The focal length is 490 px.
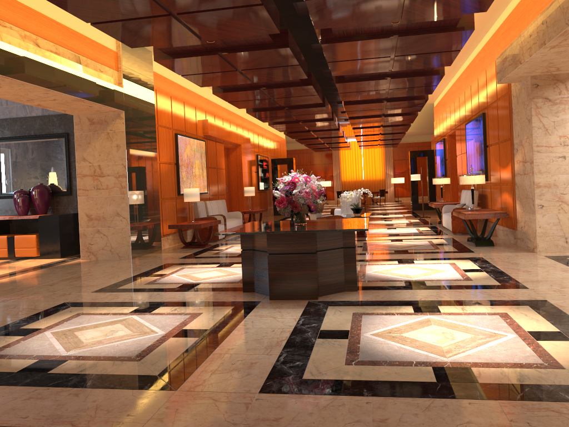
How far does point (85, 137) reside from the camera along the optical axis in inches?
364

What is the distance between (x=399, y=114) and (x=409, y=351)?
42.3 feet

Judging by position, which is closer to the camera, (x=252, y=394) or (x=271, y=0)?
(x=252, y=394)

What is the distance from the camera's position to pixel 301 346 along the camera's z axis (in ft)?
12.1

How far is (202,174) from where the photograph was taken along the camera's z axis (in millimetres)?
13121

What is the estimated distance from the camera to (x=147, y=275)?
721cm

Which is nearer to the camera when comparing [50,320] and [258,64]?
[50,320]

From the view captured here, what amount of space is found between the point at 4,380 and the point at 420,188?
30.4 meters

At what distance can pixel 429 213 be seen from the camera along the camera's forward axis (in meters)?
18.4

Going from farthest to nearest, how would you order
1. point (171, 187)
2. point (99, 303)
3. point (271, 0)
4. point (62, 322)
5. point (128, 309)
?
1. point (171, 187)
2. point (271, 0)
3. point (99, 303)
4. point (128, 309)
5. point (62, 322)

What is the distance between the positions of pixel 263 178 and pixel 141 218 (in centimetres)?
1115

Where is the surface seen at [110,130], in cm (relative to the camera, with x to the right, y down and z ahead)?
(-324, -117, 915)

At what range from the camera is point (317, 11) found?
5.90 metres

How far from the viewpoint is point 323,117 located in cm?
1502

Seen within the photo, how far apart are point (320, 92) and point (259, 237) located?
7077 millimetres

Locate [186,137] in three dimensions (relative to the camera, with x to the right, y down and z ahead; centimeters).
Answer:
(-240, -139, 1211)

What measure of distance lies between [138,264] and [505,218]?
6684 millimetres

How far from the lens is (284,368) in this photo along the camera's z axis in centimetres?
324

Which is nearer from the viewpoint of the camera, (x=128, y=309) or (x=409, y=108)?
(x=128, y=309)

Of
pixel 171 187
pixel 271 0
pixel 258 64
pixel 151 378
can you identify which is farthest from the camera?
pixel 171 187

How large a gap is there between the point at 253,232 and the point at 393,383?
2.50 m

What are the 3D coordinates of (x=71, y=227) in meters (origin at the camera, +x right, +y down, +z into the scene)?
(-4.35, 0.69, 10.05)

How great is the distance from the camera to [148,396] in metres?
2.89
